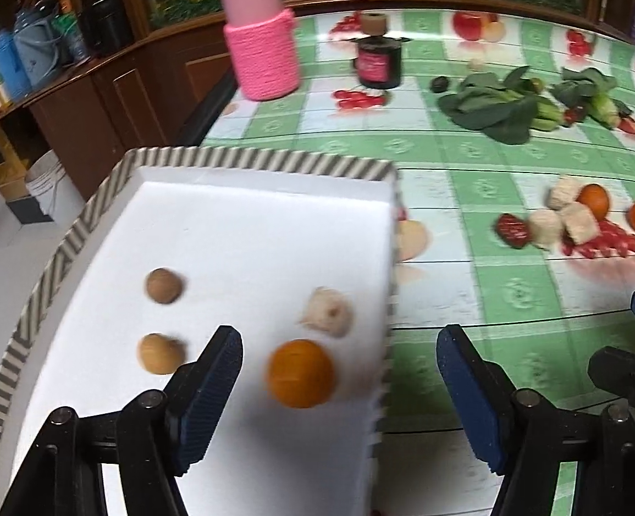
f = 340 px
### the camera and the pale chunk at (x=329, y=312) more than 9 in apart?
No

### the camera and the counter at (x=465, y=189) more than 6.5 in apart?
Yes

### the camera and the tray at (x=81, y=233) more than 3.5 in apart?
Yes

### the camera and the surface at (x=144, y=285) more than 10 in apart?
No

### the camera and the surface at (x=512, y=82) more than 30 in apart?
No

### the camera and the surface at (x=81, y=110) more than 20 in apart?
Yes

